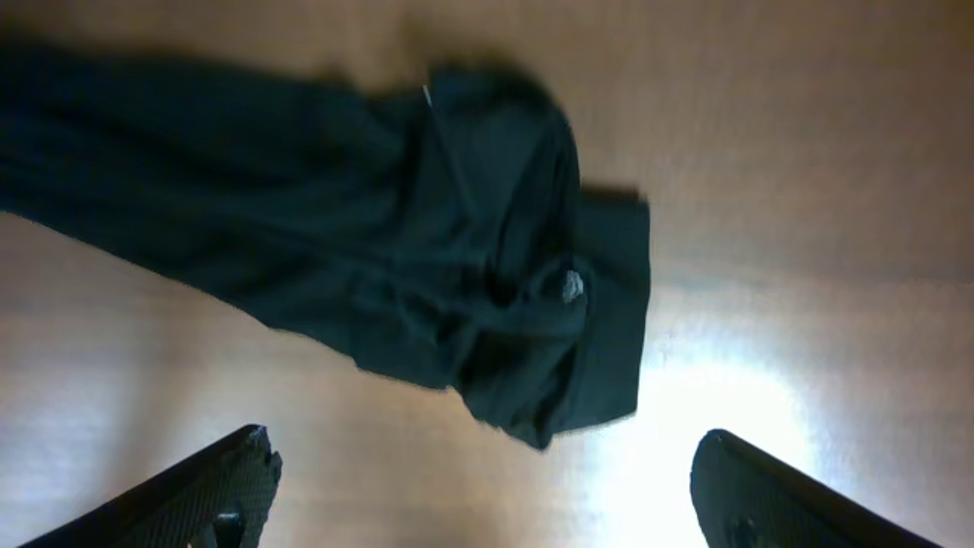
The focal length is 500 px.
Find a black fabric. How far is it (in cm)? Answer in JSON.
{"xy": [384, 221], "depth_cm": 34.4}
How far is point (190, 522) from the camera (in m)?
0.069
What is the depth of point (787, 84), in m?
0.331
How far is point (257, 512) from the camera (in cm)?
8.9
